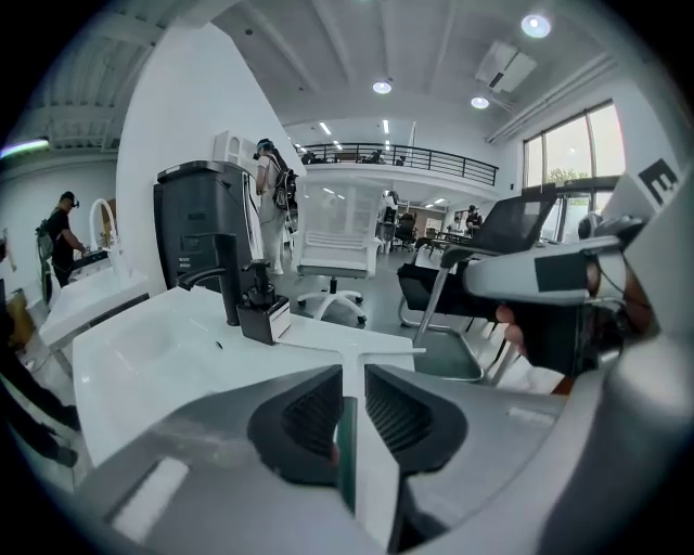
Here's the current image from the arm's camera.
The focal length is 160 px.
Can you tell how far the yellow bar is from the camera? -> No yellow bar in view.
